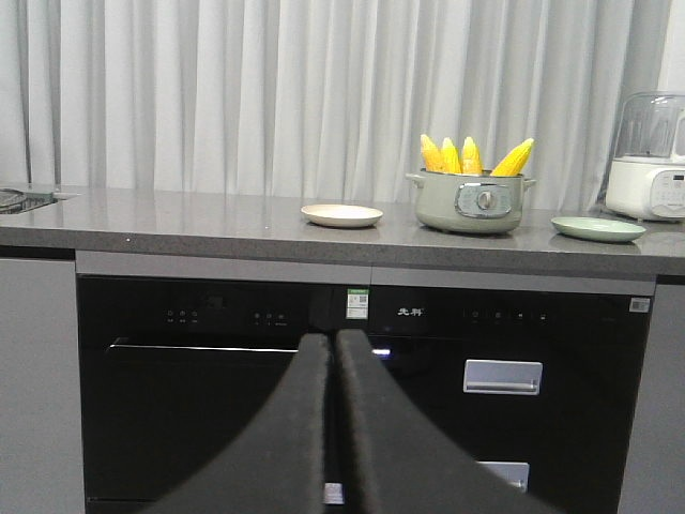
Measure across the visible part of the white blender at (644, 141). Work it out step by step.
True size ≈ 36.4 cm
Endpoints: (644, 92), (644, 218)
Size in pixels = 218 - 92 = 126 px
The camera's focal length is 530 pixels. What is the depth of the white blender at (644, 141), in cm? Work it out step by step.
Distance = focal length · true size / size in pixels = 530 · 36.4 / 126 = 153.1 cm
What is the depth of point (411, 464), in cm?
6.9
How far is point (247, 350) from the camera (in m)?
1.047
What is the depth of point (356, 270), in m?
1.069
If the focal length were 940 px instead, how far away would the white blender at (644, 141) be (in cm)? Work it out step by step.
Distance = focal length · true size / size in pixels = 940 · 36.4 / 126 = 271.6 cm
